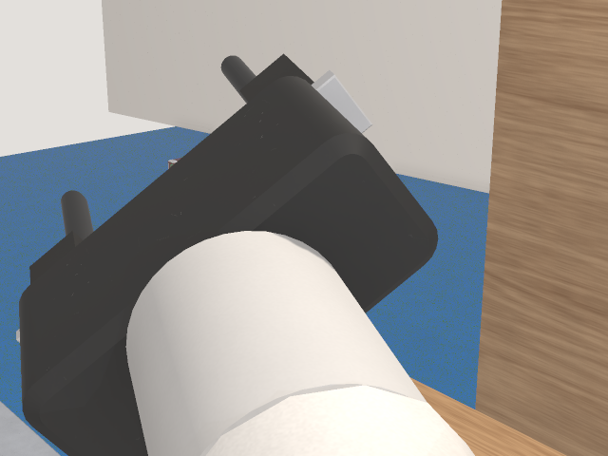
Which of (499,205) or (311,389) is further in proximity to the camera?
(499,205)

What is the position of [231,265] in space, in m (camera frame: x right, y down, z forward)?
(-0.015, 0.008, 0.204)

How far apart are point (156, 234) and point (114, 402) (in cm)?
4.2

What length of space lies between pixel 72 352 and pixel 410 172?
12.270 feet

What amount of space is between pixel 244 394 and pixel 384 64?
3.788 m

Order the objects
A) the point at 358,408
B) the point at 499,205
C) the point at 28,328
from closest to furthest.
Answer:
the point at 358,408
the point at 28,328
the point at 499,205

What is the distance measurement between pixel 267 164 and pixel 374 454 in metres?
0.103

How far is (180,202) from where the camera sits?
24.8 cm

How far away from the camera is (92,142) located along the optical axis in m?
4.461

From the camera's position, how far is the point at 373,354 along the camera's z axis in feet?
0.583

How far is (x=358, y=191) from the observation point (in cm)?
22.6

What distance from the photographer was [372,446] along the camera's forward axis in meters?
0.145

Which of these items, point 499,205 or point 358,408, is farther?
point 499,205

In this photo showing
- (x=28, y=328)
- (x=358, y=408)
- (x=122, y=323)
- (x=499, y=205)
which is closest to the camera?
(x=358, y=408)

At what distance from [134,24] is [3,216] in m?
1.631

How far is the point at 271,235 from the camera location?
0.718 ft

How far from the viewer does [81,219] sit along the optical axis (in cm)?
33.7

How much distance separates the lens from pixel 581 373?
0.744 m

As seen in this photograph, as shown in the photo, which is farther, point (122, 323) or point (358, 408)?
point (122, 323)

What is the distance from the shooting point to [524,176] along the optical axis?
0.747 m

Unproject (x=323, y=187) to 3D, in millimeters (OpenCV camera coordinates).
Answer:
(4, -9, 223)

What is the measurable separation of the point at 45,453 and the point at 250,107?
1.487 metres

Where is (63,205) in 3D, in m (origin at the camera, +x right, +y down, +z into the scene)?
(-0.086, -0.008, 0.353)
